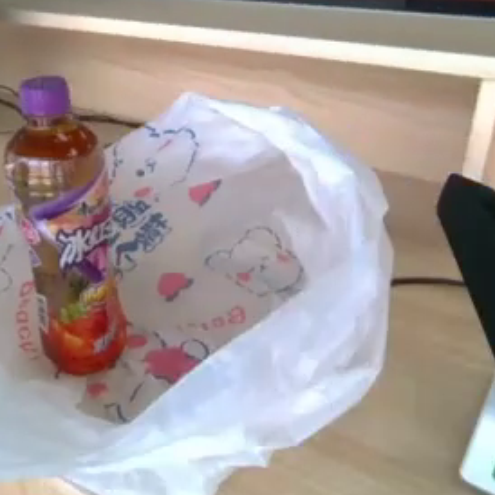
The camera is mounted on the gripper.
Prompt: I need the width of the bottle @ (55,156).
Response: 0.057 m

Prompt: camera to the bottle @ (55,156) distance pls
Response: 0.353 m

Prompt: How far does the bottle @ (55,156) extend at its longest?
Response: 0.201 m

